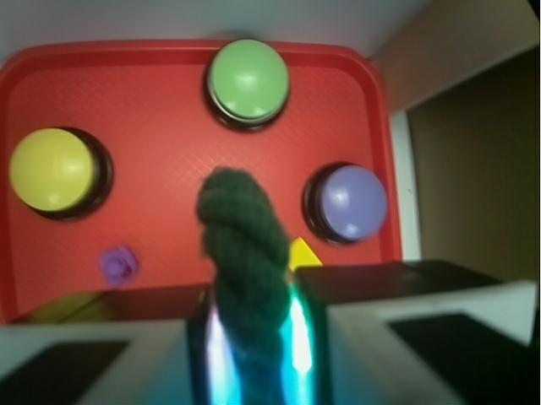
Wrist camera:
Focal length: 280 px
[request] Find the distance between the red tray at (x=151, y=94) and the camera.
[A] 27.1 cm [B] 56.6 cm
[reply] A
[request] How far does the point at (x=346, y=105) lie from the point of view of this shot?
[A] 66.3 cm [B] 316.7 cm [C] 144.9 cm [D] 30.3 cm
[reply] D
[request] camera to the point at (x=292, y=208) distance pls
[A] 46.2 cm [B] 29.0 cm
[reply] B
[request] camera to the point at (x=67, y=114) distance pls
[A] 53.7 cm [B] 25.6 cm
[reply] B
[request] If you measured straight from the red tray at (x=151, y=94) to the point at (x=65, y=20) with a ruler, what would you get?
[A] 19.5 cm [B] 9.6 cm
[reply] B
